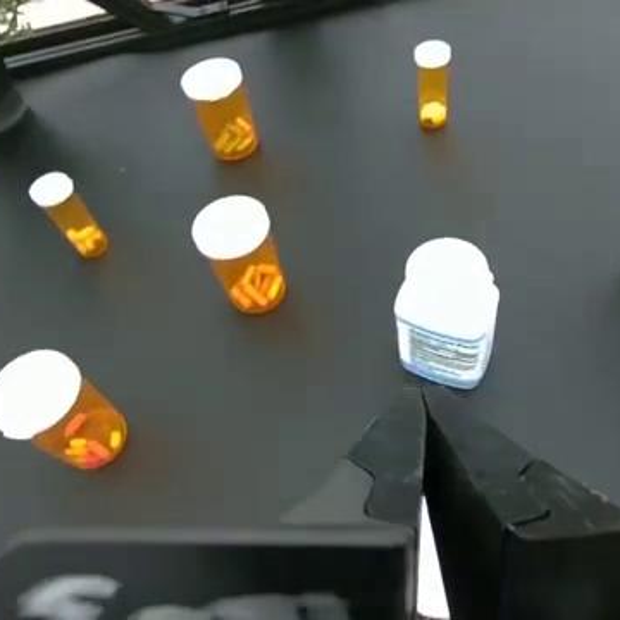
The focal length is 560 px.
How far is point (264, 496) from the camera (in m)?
0.299
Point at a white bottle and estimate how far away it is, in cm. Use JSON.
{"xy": [446, 314], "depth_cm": 27.2}
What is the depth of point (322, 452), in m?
0.310
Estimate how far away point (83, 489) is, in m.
0.313
